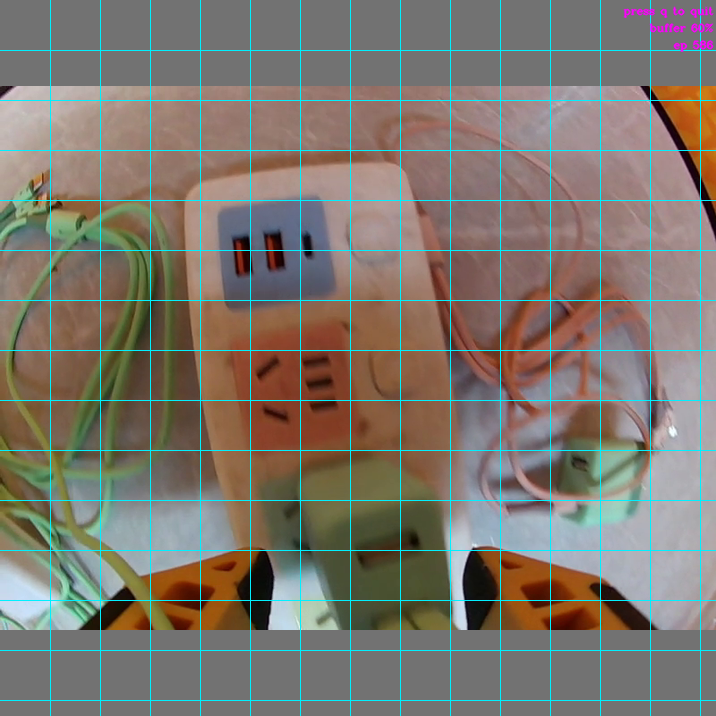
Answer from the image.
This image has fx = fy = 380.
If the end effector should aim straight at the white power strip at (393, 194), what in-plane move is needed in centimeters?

0.9 cm to the right; 8.4 cm up

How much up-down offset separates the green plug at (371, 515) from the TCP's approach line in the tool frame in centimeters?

3.1 cm up

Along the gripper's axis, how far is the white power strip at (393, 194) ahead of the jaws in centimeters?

7.3 cm

